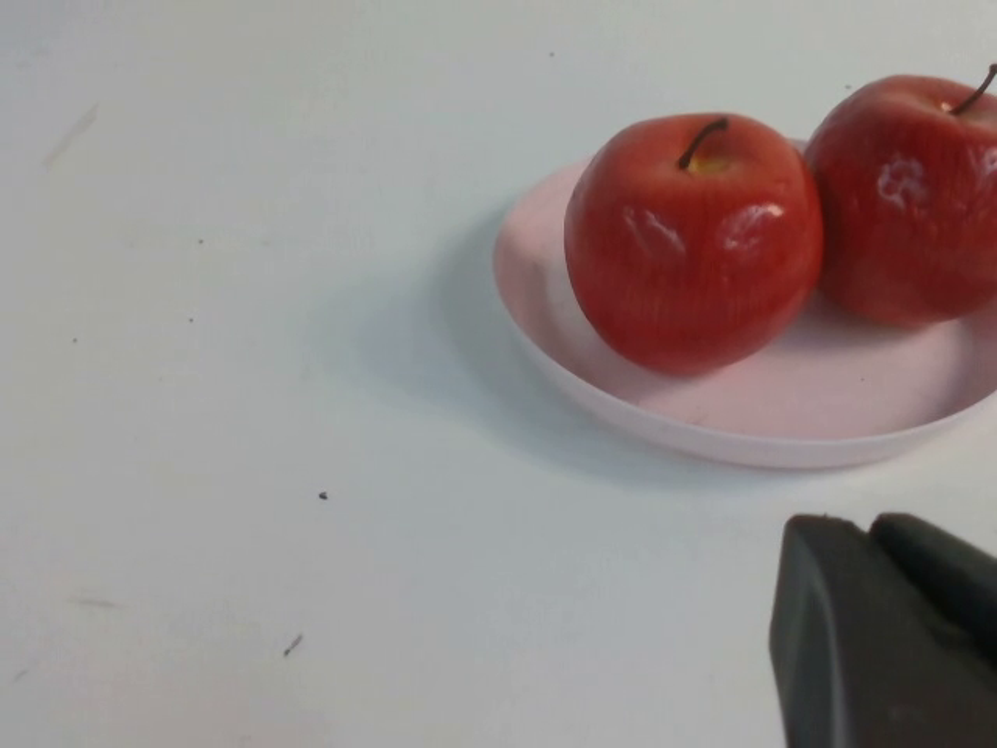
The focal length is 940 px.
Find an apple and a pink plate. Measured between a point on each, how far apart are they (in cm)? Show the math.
Apple: pixel (694, 232), depth ~ 26.4 cm
Pink plate: pixel (838, 393), depth ~ 30.6 cm
Offset in the image plane ~ 7.2 cm
Depth offset = 30.6 - 26.4 = 4.2 cm
Straight-line distance = sqrt(offset in the image plane**2 + depth offset**2) = sqrt(7.2**2 + 4.2**2) = 8.3 cm
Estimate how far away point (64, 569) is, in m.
0.269
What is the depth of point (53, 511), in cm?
28.5
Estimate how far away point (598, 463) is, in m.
0.289
